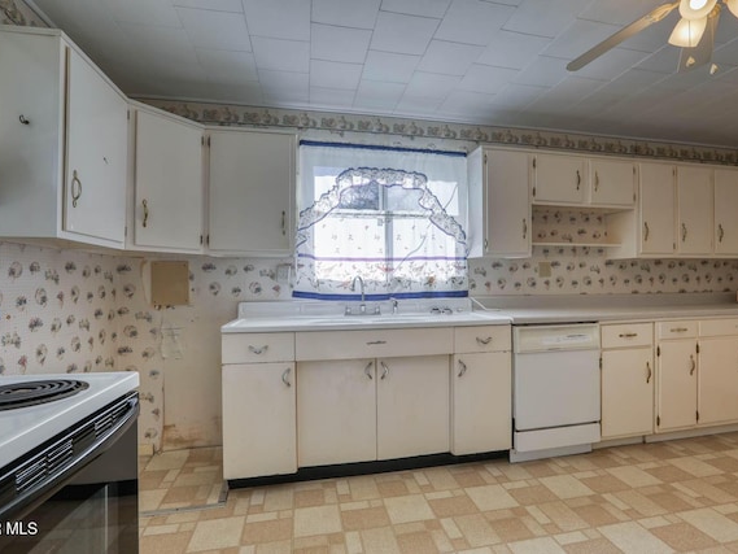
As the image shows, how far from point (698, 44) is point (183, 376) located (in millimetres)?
3189

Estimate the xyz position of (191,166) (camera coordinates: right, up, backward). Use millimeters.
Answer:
(-1018, 635, -2222)

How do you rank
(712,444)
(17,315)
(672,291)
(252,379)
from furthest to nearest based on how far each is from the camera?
(672,291), (712,444), (252,379), (17,315)

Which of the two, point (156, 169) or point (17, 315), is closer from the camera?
point (17, 315)

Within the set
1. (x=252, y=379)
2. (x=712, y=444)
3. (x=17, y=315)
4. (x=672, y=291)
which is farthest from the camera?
(x=672, y=291)

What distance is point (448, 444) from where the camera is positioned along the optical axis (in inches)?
89.6

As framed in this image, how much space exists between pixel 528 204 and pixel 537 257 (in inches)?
20.2

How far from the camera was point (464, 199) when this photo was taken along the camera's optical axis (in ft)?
9.17

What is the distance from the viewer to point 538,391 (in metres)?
2.34

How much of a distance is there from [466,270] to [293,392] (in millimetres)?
1524

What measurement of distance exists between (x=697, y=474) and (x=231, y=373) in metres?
2.73

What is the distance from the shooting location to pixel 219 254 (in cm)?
234

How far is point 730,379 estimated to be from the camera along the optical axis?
2.63m

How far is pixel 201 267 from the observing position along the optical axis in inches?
101

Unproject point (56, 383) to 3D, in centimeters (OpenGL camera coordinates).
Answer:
(-93, -32, -116)

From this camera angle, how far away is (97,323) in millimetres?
2276

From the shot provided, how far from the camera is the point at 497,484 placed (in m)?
2.10

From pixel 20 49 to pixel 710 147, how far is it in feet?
15.6

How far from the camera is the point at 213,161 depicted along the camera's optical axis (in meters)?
2.30

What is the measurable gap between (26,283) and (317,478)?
170 cm

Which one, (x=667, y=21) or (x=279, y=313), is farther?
(x=279, y=313)

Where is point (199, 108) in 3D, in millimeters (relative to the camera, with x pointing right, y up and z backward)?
(-1137, 1135, -2594)

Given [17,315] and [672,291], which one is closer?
[17,315]
